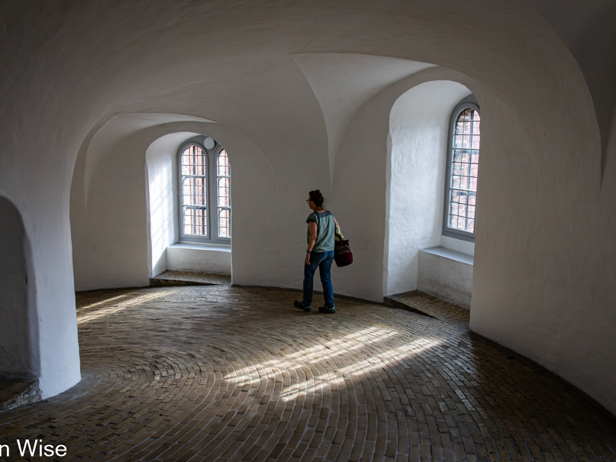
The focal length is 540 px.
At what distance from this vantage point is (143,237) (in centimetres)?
1130

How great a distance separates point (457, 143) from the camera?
9082mm

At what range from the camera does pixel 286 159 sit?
32.1ft

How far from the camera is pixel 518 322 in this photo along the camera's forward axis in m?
6.50

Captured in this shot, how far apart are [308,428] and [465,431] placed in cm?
132

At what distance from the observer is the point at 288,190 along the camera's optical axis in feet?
33.2

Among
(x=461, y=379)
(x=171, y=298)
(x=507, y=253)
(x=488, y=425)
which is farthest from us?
(x=171, y=298)

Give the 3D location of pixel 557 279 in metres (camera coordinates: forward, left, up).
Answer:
(5.81, -2.68, -0.53)

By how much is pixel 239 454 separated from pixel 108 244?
8161 mm

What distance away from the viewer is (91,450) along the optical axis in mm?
3928

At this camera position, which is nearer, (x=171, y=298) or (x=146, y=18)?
(x=146, y=18)

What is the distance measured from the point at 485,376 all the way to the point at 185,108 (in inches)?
245

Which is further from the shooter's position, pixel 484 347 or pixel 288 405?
pixel 484 347

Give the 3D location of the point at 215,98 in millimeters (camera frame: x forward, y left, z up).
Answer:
(8488, 1464, 2092)

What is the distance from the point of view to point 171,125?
34.9ft

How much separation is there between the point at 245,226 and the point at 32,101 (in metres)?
6.60

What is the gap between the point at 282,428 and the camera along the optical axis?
4.50 metres

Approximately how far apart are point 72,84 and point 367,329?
192 inches

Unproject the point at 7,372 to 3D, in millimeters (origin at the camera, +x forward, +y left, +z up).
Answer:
(4943, 2789, -1309)

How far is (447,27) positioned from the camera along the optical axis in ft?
15.6

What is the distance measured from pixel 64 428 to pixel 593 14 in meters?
5.13

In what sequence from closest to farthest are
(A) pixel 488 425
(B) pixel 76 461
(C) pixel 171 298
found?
(B) pixel 76 461 → (A) pixel 488 425 → (C) pixel 171 298
